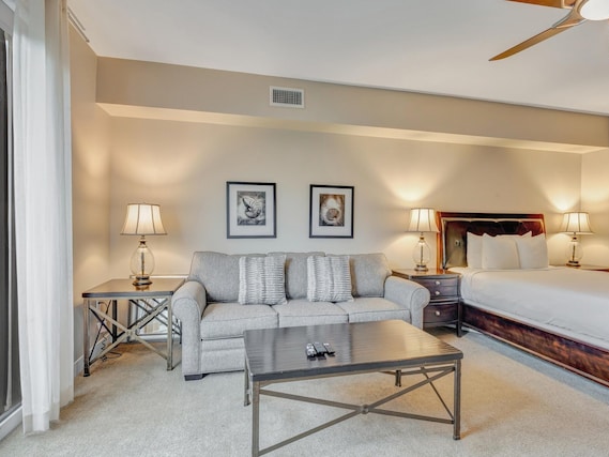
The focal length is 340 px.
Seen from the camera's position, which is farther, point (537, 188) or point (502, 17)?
point (537, 188)

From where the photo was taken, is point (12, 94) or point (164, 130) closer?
point (12, 94)

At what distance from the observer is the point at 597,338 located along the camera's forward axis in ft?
7.99

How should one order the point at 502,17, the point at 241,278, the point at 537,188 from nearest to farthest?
1. the point at 502,17
2. the point at 241,278
3. the point at 537,188

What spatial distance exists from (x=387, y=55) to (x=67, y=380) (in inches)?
135

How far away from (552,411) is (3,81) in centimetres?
395

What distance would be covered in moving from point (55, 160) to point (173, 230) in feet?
5.29

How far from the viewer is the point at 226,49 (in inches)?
116

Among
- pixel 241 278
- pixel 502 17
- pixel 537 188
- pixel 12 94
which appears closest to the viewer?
pixel 12 94

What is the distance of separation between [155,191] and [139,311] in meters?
1.26

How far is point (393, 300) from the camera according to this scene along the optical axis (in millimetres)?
3335

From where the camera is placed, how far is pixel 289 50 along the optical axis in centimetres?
293

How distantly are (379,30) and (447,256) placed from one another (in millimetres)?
2716

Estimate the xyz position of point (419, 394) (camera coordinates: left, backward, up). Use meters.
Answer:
(-0.81, -2.39, -1.18)

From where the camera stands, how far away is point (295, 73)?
11.0ft

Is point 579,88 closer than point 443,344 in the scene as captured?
No

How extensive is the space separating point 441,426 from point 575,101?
13.2 feet

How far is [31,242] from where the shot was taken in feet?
6.37

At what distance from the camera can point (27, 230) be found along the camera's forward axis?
1.93 meters

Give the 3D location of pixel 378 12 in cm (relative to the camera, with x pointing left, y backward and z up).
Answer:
(-52, -236, 151)

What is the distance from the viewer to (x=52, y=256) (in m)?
2.07

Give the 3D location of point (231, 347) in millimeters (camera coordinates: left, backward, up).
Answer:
(575, -2725, -942)

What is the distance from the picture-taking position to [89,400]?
2.36 metres
